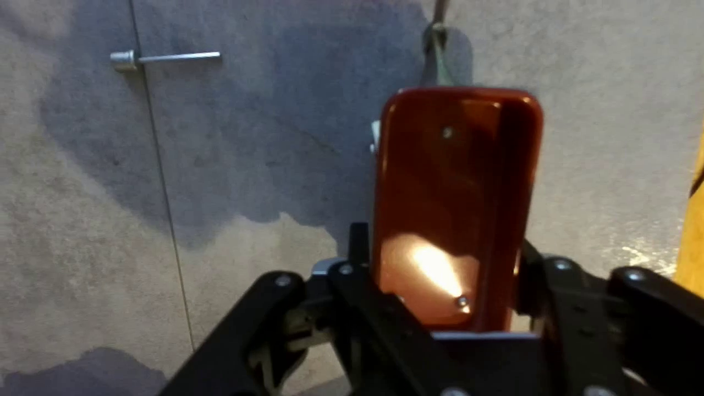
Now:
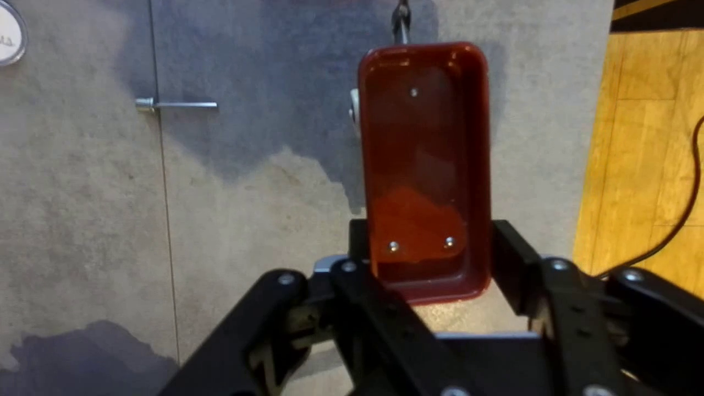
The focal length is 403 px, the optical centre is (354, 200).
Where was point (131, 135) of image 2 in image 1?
[110, 106]
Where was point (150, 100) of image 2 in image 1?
[130, 54]
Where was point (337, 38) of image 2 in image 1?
out of view
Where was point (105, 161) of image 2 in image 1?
[80, 144]
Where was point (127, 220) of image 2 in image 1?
[116, 219]
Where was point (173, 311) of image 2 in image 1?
[187, 328]
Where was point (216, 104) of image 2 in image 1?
[219, 54]
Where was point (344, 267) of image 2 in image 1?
on the gripper
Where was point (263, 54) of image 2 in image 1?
out of view
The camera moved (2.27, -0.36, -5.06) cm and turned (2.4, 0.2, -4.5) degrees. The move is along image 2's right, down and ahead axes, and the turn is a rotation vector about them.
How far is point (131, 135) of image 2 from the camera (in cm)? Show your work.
Same point in image 1: (110, 106)
Lens distortion: small
Without the rotation = (110, 106) rotated by (-2.4, -0.2, 4.5) degrees = (118, 105)
Disparity in y = 105 − 135 = -30 px
Pixels from centre = 105 − 200 = -95 px
Depth = (focal length × move down − pixels from centre × move ahead) / disparity = (403 × (-0.36) − (-95) × (-5.06)) / (-30) = (-145.08 − 480.7) / (-30) = -625.78 / (-30) = 20.9 cm
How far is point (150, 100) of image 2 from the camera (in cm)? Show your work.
Same point in image 1: (130, 54)
Lens distortion: small
Without the rotation = (130, 54) rotated by (-2.4, -0.2, 4.5) degrees = (143, 56)
Disparity in y = 56 − 100 = -44 px
Pixels from centre = 56 − 200 = -144 px
Depth = (focal length × move down − pixels from centre × move ahead) / disparity = (403 × (-0.36) − (-144) × (-5.06)) / (-44) = (-145.08 − 728.64) / (-44) = -873.72 / (-44) = 19.9 cm
